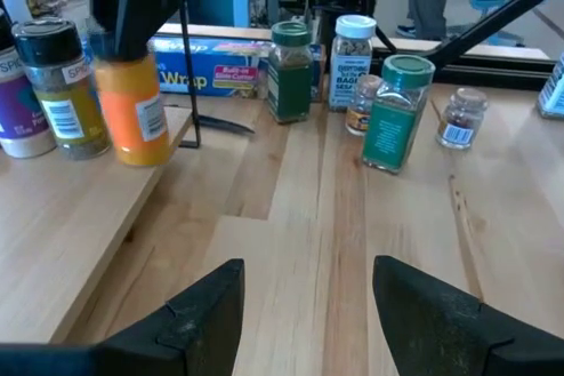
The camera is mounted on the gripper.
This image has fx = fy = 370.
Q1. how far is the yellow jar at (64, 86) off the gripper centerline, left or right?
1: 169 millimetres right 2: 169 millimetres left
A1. 2: 169 millimetres left

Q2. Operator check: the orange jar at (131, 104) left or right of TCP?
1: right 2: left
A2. 2: left

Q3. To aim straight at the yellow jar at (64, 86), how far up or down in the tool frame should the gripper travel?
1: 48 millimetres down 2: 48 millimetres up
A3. 2: 48 millimetres up

